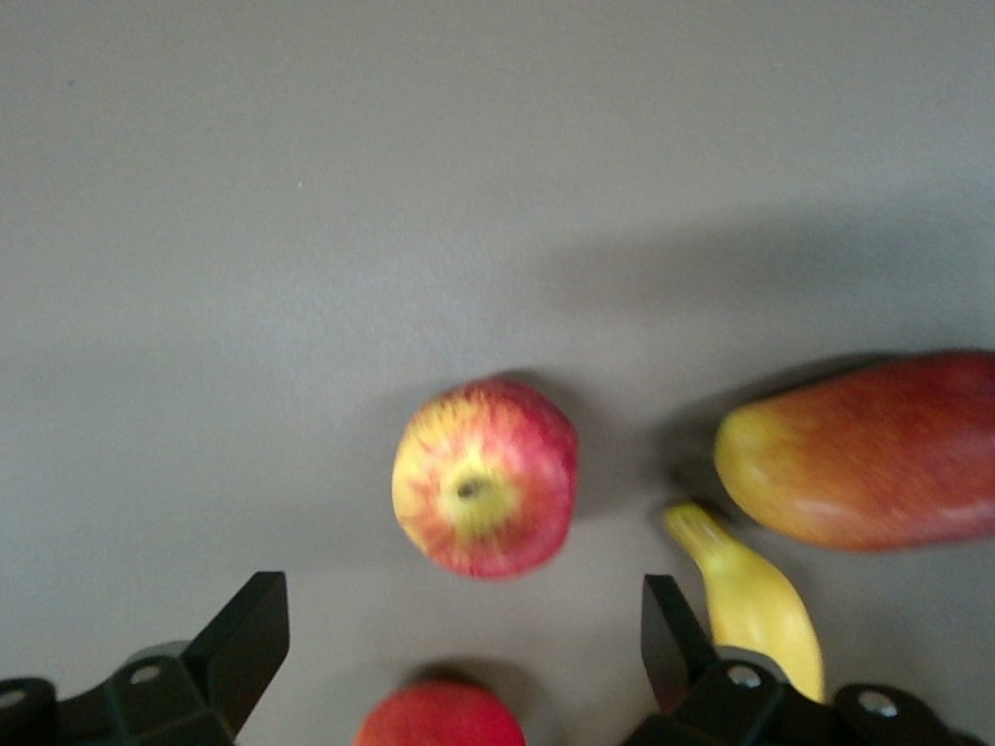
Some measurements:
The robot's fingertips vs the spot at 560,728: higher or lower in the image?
higher

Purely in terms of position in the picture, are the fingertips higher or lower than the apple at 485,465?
lower

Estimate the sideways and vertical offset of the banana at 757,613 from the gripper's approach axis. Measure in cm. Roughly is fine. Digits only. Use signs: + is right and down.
[11, 3]

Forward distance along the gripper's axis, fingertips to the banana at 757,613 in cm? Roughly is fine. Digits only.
6

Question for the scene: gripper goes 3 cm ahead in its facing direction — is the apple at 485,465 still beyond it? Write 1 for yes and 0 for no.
1

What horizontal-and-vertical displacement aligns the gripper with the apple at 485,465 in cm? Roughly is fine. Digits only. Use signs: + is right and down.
[0, -3]

